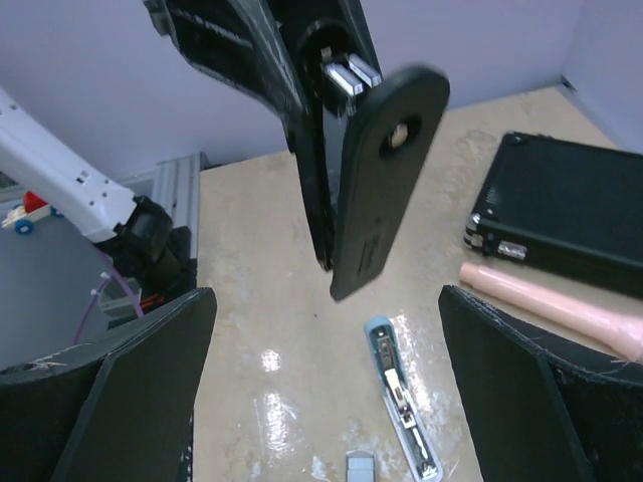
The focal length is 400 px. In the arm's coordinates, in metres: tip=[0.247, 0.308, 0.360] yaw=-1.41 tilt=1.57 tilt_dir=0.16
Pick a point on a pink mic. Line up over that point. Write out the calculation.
Pink mic: at (617, 330)
Spot straight below the gripper: (374, 473)
Error right in the image ≈ 0.273 m
Error up in the image ≈ 0.120 m
Image right, in the arm's axes = (cos(yaw), sin(yaw)) = (cos(-1.41), sin(-1.41)) = (0.160, -0.987)
Image up, in the arm's axes = (-sin(yaw), cos(yaw)) = (0.987, 0.160)
Move = error right × image right + error up × image up = 0.273 × (0.160, -0.987) + 0.120 × (0.987, 0.160) = (0.162, -0.250) m
New position = tip + move = (0.247, 0.308) + (0.162, -0.250) = (0.409, 0.058) m
Length of the move = √(0.162² + (-0.250)²) = 0.298 m
Lined up already (within 0.02 m)? 0.298 ≥ 0.02, so no
